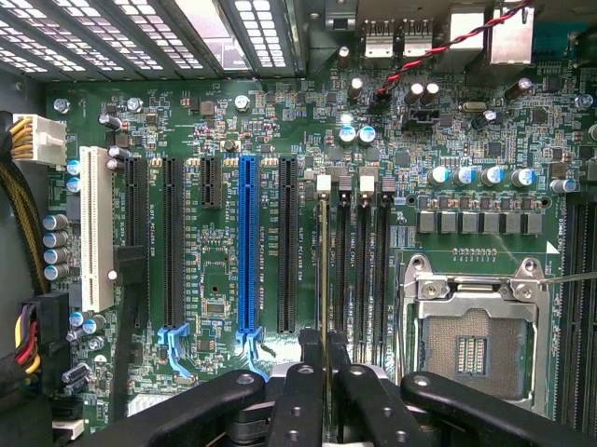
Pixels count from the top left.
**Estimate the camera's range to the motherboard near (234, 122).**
19.6 centimetres

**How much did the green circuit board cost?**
Can't tell from the photo.

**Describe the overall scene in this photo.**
A green circuit board full of electronic components is mounted inside a metal case, with several long slots running across it and a metal-framed square socket on the right. Black gripper parts reach in from the bottom edge. Bundles of colored wires run along the left side, and a vented metal panel is at the top left.

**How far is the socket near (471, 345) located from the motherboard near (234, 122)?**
17.1 centimetres

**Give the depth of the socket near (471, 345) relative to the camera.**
18.9 centimetres

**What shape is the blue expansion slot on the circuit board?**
It is a long, narrow rectangle.

